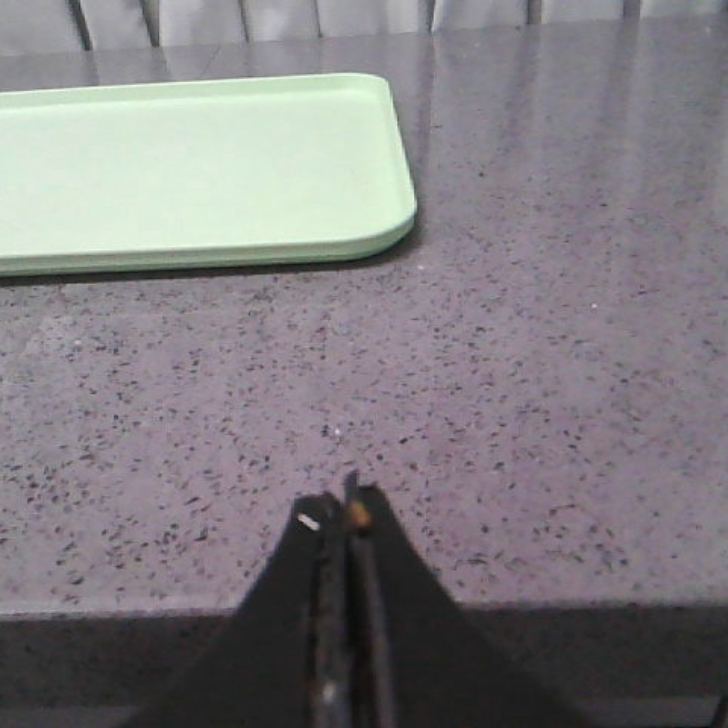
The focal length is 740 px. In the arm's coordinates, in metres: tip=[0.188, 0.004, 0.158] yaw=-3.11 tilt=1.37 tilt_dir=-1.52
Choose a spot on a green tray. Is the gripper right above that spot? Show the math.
Green tray: at (103, 173)
Going straight down, the gripper lands: below the image
Gap right in the image ≈ -0.130 m
Gap up in the image ≈ 0.314 m
Image right, in the arm's axes = (cos(yaw), sin(yaw)) = (cos(-3.11), sin(-3.11)) = (-1.000, -0.032)
Image up, in the arm's axes = (-sin(yaw), cos(yaw)) = (0.032, -1.000)
Move = gap right × image right + gap up × image up = -0.130 × (-1.000, -0.032) + 0.314 × (0.032, -1.000) = (0.140, -0.310) m
Target = tip + move = (0.188, 0.004) + (0.140, -0.310) = (0.328, -0.306) m
Length of the move = √(0.140² + (-0.310)²) = 0.340 m
Lined up (within 0.02 m)? 0.340 ≥ 0.02, so no
